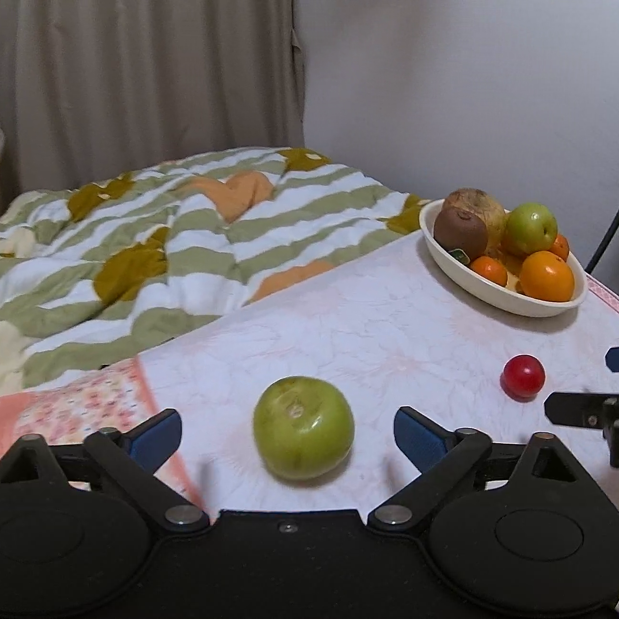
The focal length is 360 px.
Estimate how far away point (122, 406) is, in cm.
20.9
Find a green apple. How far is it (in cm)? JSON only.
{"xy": [303, 427], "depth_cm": 15.7}
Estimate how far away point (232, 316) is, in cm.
28.4
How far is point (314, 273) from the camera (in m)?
0.551
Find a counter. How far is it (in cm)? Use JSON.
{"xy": [362, 324], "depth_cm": 26.6}
